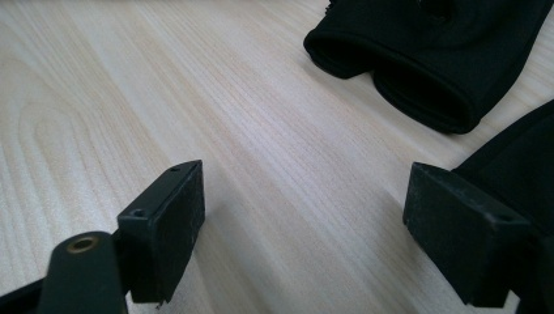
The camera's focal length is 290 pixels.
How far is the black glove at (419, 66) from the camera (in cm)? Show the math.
Real size ≈ 9.0 cm
Edges: (319, 66), (523, 66)
Size in the image = 523 − 319 = 204 px
Distance from the camera = focal length × real size ÷ size in the image = 290 × 9.0 ÷ 204 = 12.8 cm
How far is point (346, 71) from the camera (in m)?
0.137
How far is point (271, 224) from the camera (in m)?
0.105
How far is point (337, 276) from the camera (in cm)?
9.6
